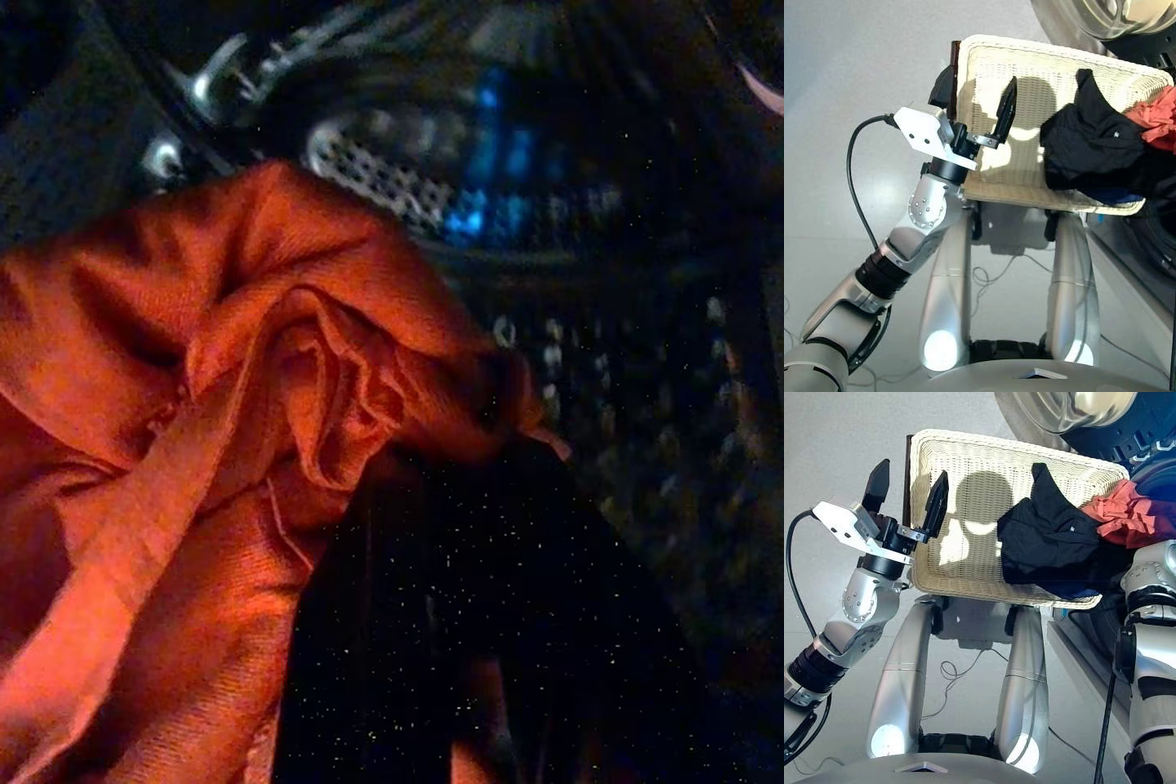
Range to point <156, 264>? Maybe 108 millimetres.
distance from point <88, 386> to point <156, 264>? Roughly 24 millimetres.
Checking: how far is point <341, 447> from my camera right now? Looks like 100 millimetres.
In this photo, does point <88, 386> lie less than 60 millimetres from the point the shot was taken from? Write 1 for yes and 0 for no. 0
Estimate the distance between the camera and point <172, 291>. 108 millimetres.
Depth to point <280, 459>, please. Its depth is about 108 millimetres.
